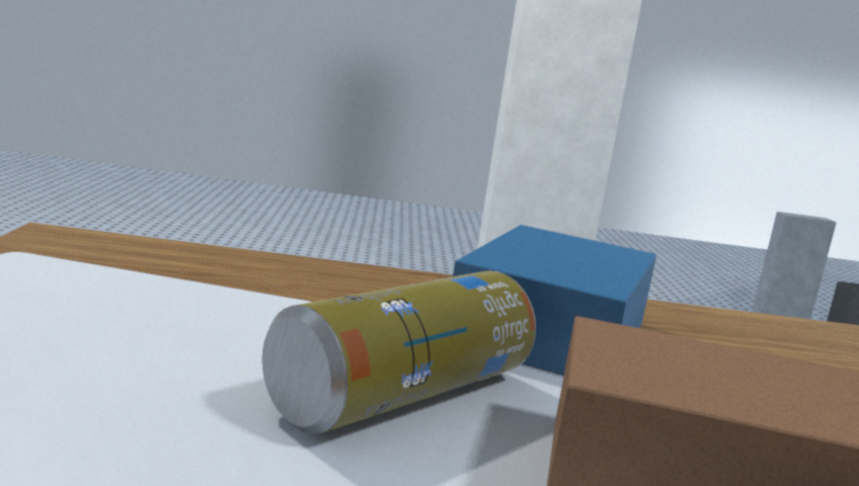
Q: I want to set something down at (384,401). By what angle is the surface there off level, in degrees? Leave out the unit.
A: 67
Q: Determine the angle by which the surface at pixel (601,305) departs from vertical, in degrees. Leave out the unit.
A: 0
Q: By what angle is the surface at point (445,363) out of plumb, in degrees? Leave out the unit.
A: 1
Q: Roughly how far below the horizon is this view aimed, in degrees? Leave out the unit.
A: 14
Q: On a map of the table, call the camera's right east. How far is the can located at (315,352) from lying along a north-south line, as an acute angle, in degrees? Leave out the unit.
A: 41
